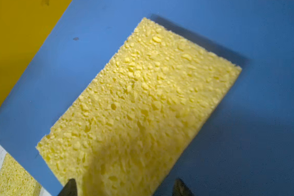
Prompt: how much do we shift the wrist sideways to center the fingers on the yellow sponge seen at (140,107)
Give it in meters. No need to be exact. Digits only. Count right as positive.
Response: 0.01

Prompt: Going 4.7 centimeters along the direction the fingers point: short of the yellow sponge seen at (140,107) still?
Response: no

